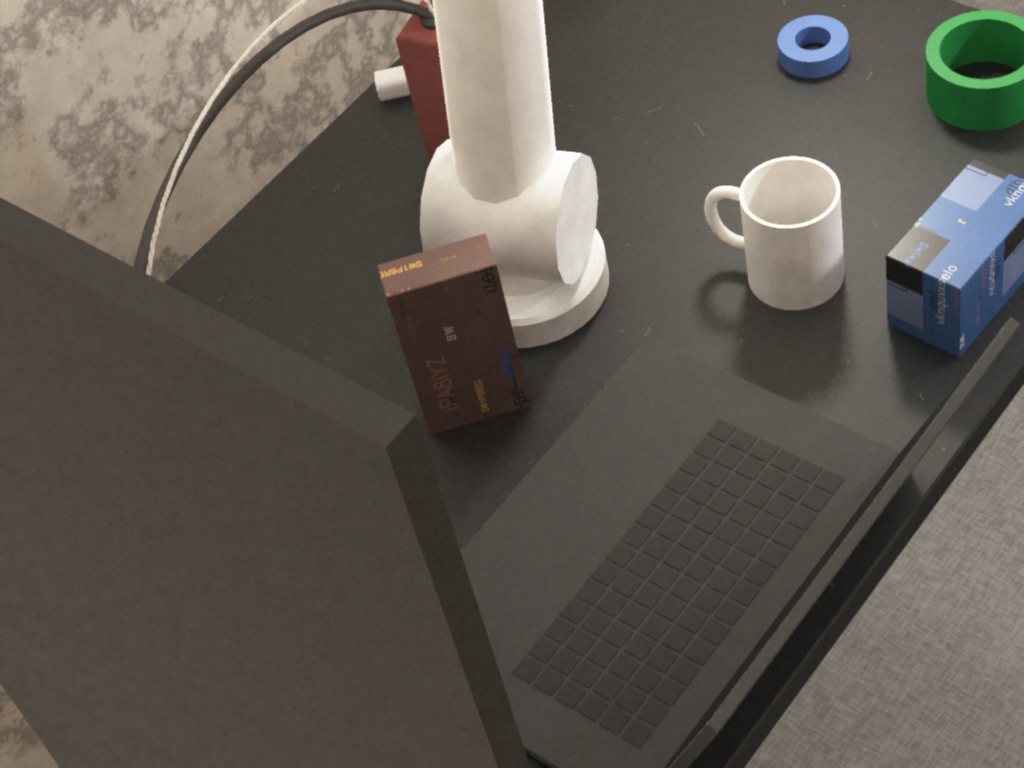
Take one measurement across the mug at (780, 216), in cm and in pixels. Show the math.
Real size: about 12.0 cm
Edges: (756, 168), (824, 301)
Size in the image = sqrt((824 - 756)^2 + (301 - 168)^2) = 149 px
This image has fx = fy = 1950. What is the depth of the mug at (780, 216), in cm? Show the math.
Distance = focal length * real size / size in the image = 1950 * 12.0 / 149 = 157.0 cm
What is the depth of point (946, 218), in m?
1.49
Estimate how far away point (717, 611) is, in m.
1.38
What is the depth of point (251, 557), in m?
1.02
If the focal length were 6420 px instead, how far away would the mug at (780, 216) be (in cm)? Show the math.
Distance = focal length * real size / size in the image = 6420 * 12.0 / 149 = 517.0 cm
